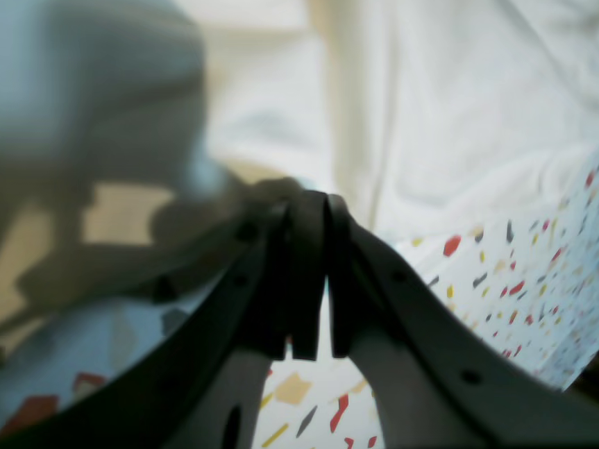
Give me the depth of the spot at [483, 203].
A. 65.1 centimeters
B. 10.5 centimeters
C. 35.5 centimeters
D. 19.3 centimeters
D
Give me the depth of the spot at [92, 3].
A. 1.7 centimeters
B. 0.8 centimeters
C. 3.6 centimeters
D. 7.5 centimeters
D
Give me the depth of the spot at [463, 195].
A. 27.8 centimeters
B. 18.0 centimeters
B
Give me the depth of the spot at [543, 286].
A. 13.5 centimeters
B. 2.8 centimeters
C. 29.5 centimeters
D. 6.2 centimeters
C
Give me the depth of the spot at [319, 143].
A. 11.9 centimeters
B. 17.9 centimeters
A
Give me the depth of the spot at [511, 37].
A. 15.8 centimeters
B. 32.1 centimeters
A
